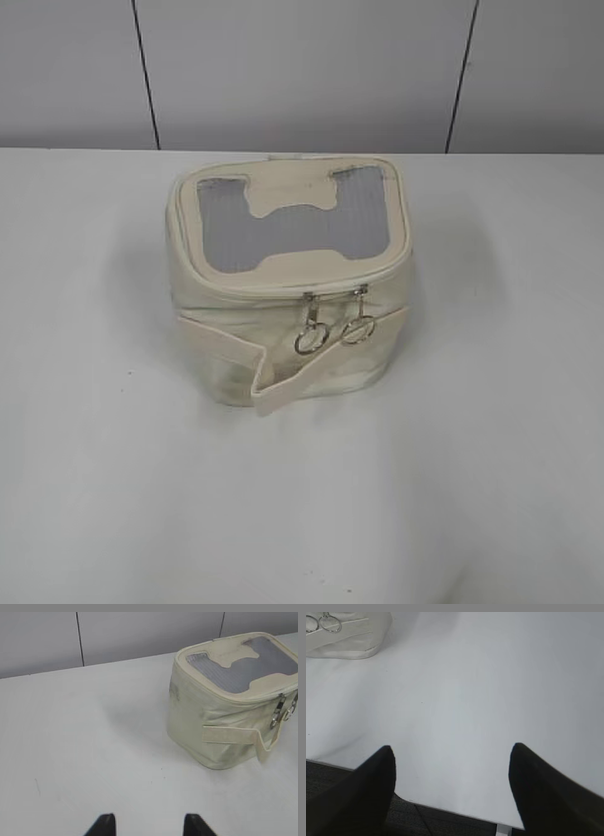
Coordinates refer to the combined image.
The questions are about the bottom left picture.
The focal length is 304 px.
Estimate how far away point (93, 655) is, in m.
0.704
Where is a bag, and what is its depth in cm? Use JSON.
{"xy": [235, 705], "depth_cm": 38.1}
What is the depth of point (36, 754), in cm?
49.1
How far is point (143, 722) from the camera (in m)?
0.546
